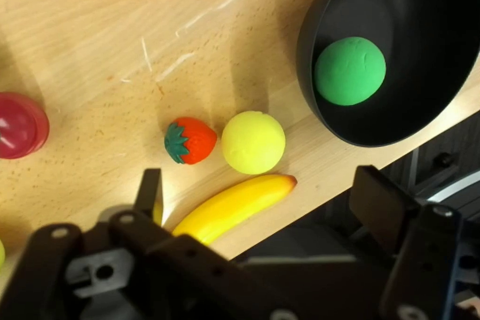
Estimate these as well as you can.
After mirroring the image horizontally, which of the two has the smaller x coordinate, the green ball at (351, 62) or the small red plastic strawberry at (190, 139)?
the green ball
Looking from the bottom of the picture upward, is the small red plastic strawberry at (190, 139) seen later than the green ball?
no
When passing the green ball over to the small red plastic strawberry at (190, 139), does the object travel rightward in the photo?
no
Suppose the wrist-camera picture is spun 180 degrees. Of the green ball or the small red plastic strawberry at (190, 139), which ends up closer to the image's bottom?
the green ball
